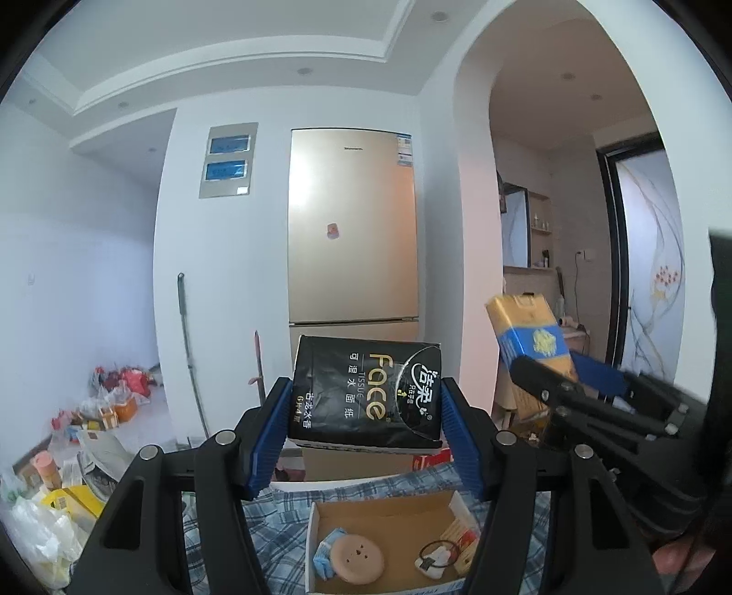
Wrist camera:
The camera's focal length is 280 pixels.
Of the blue plaid cloth near (275, 531) and point (149, 241), the one nearer the lens is the blue plaid cloth near (275, 531).
Seen from the camera, the open cardboard box near (389, 508) lies at a depth of 38.1 centimeters.
Between the gold fridge near (352, 224) and the black tissue pack near (366, 389), the more distant from the lens is the gold fridge.
Comparing how far point (185, 413) and the cigarette pack near (531, 339) are from the camera, the nearer is the cigarette pack near (531, 339).
The segment joining the cigarette pack near (531, 339) and the black tissue pack near (366, 389) has a length of 12.3 centimeters.
As the crow flies, the gold fridge near (352, 224) to the blue plaid cloth near (275, 531) is 101.6 centimeters.
The distance between the lens and point (332, 155) is 102.7 centimeters.
Seen from the camera, point (332, 168) lies at a depth of 103.3 centimeters.
